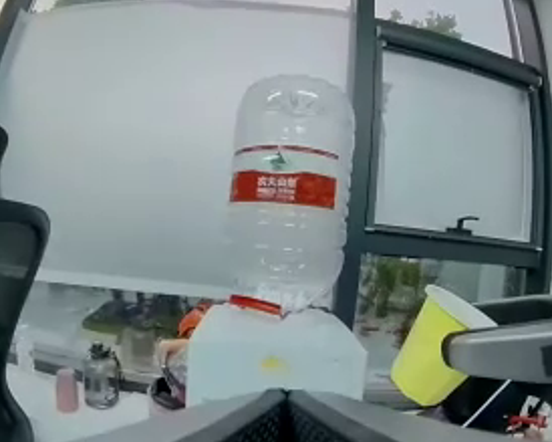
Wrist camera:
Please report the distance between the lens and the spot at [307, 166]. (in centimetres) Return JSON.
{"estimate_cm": 51.1}
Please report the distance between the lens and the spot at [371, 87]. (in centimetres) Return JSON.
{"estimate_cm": 107.6}
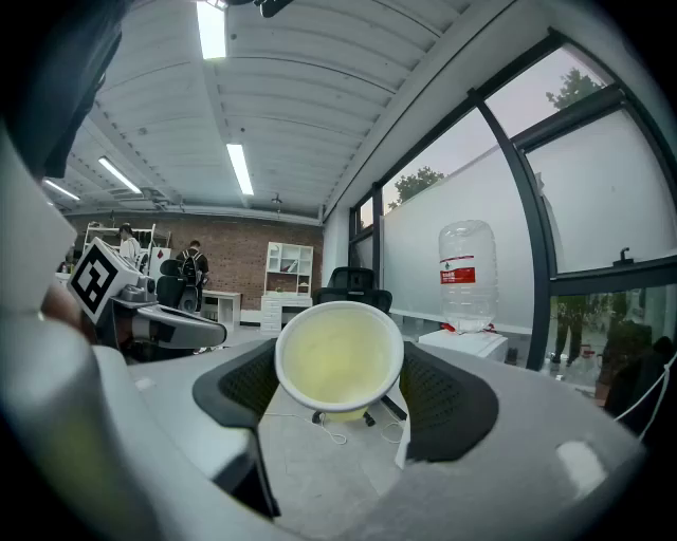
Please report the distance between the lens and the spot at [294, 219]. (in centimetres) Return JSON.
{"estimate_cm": 346.1}
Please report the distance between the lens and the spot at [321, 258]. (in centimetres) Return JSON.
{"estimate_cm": 370.5}
